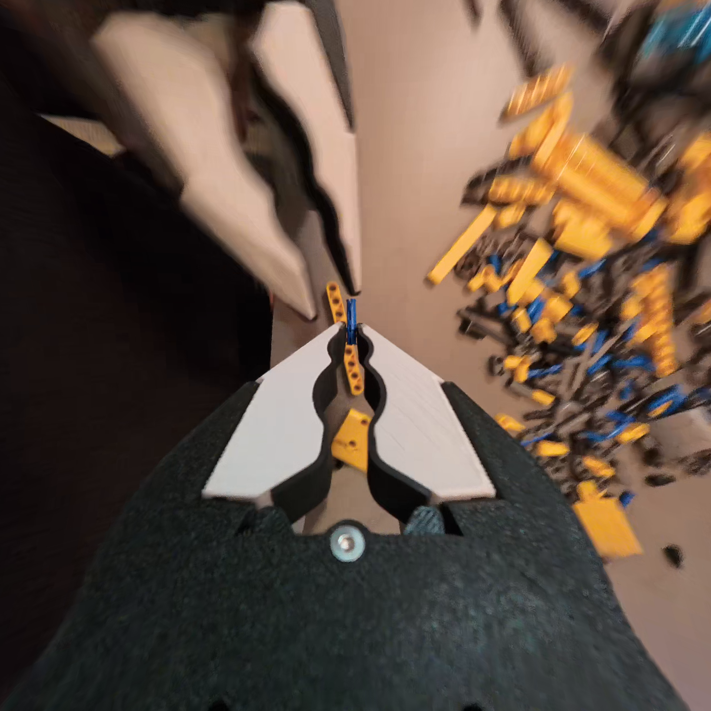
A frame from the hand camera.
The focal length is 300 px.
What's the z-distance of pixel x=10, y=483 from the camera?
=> 12.4 cm
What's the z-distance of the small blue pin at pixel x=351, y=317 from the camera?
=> 14.8 cm
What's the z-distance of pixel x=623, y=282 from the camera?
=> 18.6 cm
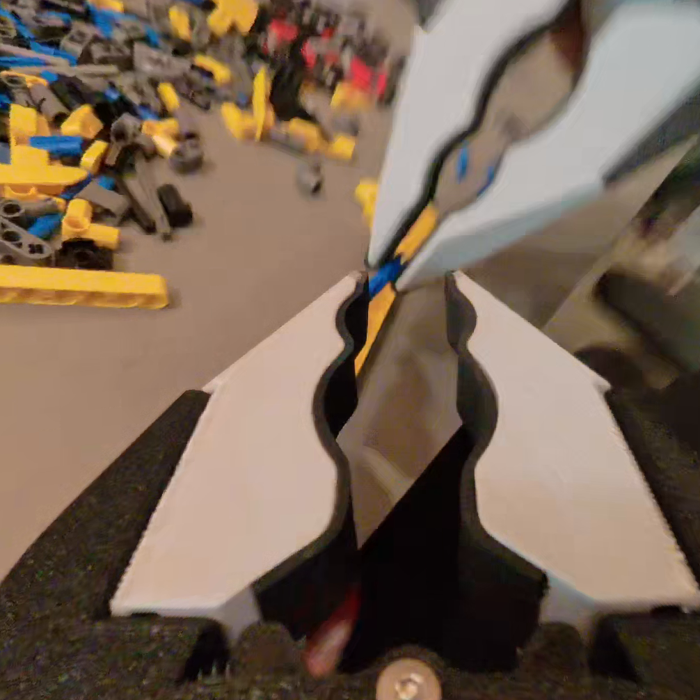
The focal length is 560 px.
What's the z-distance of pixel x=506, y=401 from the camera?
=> 9.1 cm
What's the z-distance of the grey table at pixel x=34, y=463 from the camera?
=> 14.7 cm
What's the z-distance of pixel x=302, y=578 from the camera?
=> 7.0 cm
